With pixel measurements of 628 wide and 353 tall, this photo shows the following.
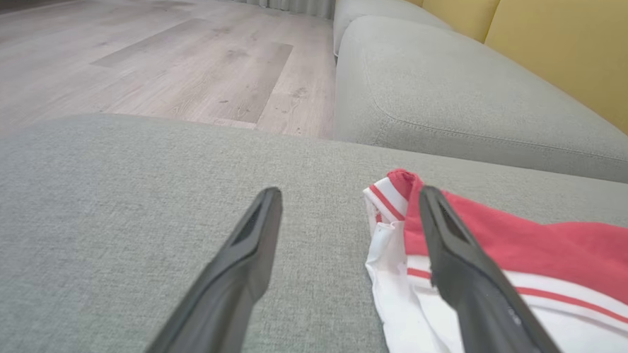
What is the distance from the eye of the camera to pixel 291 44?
7.220ft

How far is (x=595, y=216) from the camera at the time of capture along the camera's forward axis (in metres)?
0.274

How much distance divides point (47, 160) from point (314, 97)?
49.87 inches

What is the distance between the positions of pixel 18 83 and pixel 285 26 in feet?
6.189

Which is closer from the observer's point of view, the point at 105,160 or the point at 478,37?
the point at 105,160

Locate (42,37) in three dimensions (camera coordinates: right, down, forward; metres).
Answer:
(-1.215, -0.622, 1.605)

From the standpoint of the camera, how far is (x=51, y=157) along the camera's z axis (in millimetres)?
272

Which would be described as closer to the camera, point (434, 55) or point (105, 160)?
point (105, 160)

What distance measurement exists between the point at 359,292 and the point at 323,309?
22 millimetres

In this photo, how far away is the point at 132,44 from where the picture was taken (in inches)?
67.15

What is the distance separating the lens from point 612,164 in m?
0.530

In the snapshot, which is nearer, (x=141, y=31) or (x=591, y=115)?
(x=591, y=115)

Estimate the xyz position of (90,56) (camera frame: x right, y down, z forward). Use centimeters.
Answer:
(-92.8, -50.3, 149.9)

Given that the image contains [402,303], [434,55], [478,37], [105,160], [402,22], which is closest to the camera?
[402,303]

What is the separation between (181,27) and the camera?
2118 millimetres

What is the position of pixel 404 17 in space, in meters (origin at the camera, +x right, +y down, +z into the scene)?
(0.411, -0.728, 1.524)

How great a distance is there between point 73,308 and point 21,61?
63.91 inches

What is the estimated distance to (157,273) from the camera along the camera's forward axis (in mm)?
182

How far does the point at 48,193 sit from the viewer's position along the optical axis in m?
0.232

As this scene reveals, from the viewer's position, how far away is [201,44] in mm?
1874

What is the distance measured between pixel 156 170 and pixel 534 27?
127.3 centimetres

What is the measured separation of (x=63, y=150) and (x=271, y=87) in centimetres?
127.4

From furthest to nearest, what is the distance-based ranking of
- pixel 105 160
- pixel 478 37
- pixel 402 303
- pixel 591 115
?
1. pixel 478 37
2. pixel 591 115
3. pixel 105 160
4. pixel 402 303
